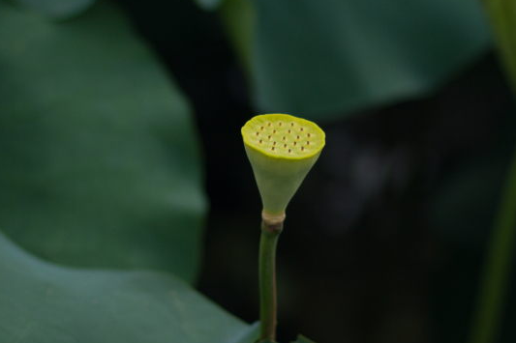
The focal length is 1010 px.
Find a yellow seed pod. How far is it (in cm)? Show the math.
Location: (281, 156)
Edge pixels: (273, 214), (287, 115)
Apparent span = √((287 - 273)² + (214 - 115)²) = 100 px
Real span ≈ 4.3 cm
Depth = focal length × real span / apparent span = 1010 × 4.3 / 100 = 43.4 cm
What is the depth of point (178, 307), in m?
0.541
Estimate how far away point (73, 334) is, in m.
0.513
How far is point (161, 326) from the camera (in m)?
0.530
